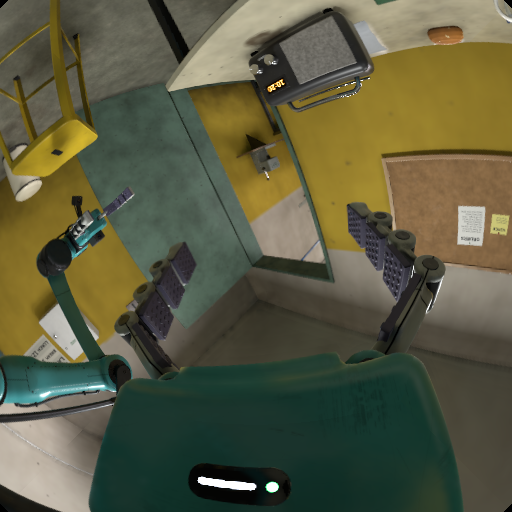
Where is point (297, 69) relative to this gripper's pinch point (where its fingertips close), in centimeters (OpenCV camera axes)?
(7.5, -35.8, 16.0)

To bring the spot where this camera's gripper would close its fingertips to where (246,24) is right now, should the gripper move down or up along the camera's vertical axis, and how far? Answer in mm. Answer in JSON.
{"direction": "up", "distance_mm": 389}

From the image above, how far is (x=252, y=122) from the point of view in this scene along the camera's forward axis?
8.001 ft

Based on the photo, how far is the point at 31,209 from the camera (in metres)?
1.038

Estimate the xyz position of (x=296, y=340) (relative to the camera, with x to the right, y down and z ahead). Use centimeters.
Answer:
(40.2, 84.0, 199.6)

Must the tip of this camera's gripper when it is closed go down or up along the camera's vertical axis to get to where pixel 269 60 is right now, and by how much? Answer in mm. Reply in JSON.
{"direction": "up", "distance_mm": 391}

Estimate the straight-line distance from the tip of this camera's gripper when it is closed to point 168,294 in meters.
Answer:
0.076

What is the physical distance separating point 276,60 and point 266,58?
0.022m

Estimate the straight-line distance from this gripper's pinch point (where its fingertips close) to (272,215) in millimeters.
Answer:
2740

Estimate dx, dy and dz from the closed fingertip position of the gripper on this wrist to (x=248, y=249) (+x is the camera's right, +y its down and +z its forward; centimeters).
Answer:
(-8.6, -5.4, 210.5)

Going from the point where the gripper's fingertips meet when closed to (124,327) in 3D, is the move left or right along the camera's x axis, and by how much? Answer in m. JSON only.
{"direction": "left", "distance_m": 0.071}

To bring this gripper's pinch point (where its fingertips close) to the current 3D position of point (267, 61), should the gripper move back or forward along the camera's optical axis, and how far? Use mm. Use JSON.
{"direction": "forward", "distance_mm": 169}

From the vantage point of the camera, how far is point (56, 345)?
4.015 ft

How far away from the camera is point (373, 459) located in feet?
0.066

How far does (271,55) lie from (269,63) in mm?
20

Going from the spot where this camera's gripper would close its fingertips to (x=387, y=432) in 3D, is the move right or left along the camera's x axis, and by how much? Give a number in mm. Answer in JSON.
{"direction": "right", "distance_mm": 16}

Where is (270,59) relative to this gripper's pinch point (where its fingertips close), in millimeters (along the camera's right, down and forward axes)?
(23, -391, 162)

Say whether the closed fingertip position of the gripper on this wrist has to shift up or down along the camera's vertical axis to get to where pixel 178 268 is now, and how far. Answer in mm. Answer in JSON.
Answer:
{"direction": "down", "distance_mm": 23}

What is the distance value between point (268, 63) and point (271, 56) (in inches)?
0.72

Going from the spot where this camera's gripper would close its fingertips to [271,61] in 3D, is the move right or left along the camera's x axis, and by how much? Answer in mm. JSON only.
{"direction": "right", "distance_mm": 25}
